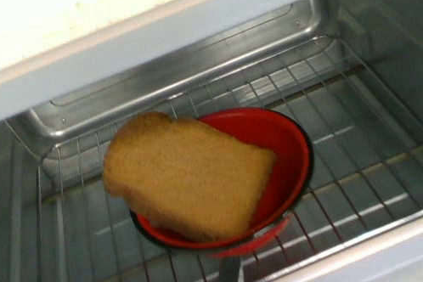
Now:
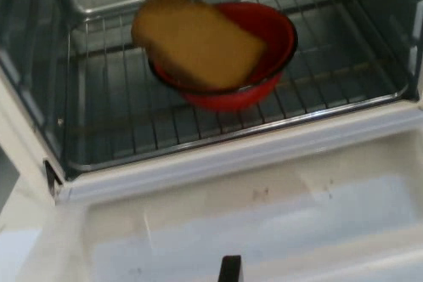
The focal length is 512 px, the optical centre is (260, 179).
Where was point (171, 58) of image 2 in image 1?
[157, 203]
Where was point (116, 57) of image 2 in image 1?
[96, 187]
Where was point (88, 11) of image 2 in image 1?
[59, 133]
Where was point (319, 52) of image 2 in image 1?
[338, 141]
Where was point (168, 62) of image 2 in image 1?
[154, 209]
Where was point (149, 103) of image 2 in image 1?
[142, 245]
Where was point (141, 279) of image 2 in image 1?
out of view
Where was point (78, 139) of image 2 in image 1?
out of view
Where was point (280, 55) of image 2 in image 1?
[295, 172]
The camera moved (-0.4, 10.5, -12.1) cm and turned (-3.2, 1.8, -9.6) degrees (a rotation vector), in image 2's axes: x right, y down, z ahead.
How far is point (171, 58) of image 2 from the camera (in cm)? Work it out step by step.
In image 1: (157, 203)
Lens distortion: small
Corrected for the turn = (157, 203) rotated by (3.2, -1.8, 9.6) degrees = (140, 156)
Parallax in y = 156 - 58 = 98 px
Pixels from centre = 156 - 179 = -23 px
Depth = (focal length * move down - pixels from centre * move ahead) / parallax = (512 * 10.5 - (-23) * (-12.1)) / 98 = (5376 - 278.3) / 98 = 5097.7 / 98 = 52.0 cm
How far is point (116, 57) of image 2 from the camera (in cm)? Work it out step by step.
In image 1: (96, 187)
Lens distortion: small
Corrected for the turn = (96, 187) rotated by (3.2, -1.8, 9.6) degrees = (81, 129)
Parallax in y = 129 - 57 = 72 px
Pixels from centre = 129 - 179 = -50 px
Depth = (focal length * move down - pixels from centre * move ahead) / parallax = (512 * 10.5 - (-50) * (-12.1)) / 72 = (5376 - 605) / 72 = 4771 / 72 = 66.3 cm
